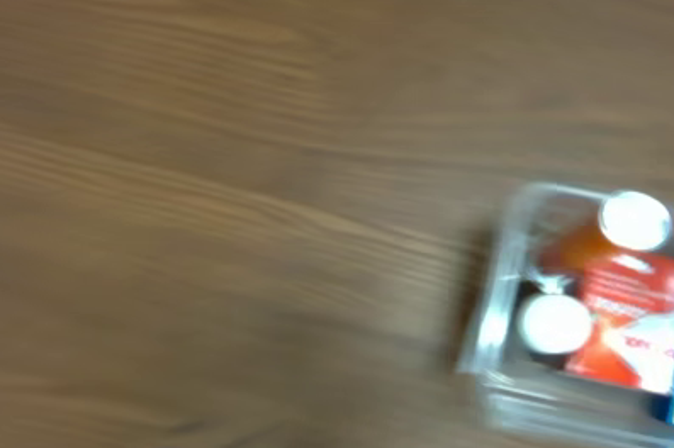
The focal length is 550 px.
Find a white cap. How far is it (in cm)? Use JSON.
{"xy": [554, 314], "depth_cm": 26.8}
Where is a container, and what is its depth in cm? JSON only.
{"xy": [539, 403], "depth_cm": 38.2}
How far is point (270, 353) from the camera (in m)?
0.380
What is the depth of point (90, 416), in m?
0.375
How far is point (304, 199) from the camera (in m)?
0.386
